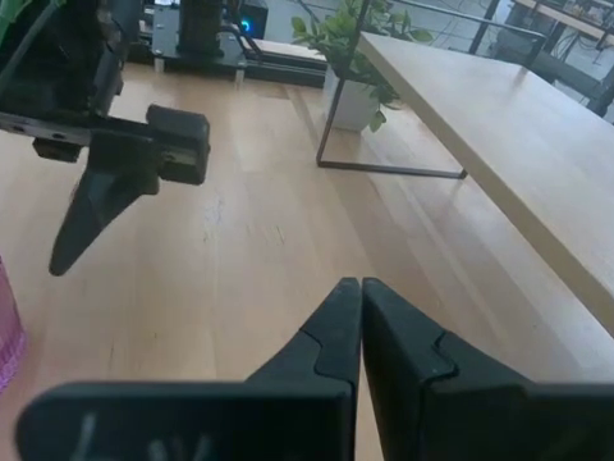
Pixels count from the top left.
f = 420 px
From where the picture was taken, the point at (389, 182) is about 18.6 inches away.
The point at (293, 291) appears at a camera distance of 12.4 inches.
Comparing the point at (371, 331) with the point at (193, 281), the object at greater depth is the point at (193, 281).
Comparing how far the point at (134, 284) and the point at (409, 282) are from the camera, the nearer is the point at (134, 284).
